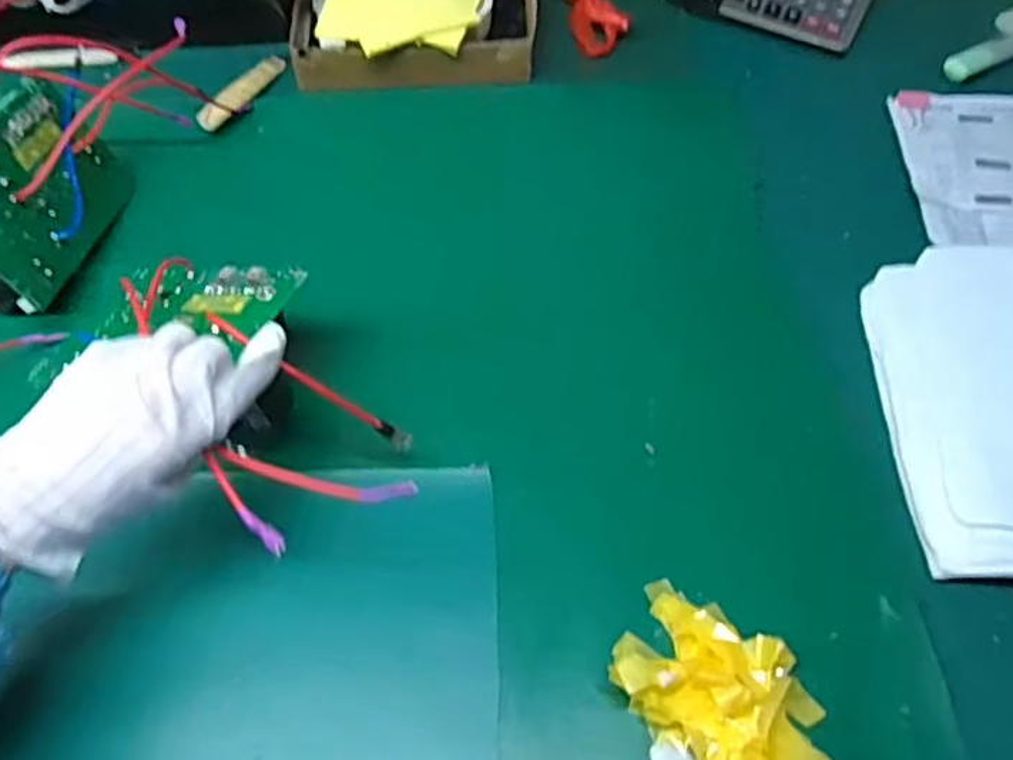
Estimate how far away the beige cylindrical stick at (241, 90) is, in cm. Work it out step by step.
Endpoints: (198, 127), (285, 61)
Physical span: about 9.7 cm
Apparent span = sqrt((285 - 198)^2 + (127 - 61)^2) = 109 px
Focal length: about 810 px
Depth = focal length * physical span / apparent span = 810 * 9.7 / 109 = 72.1 cm
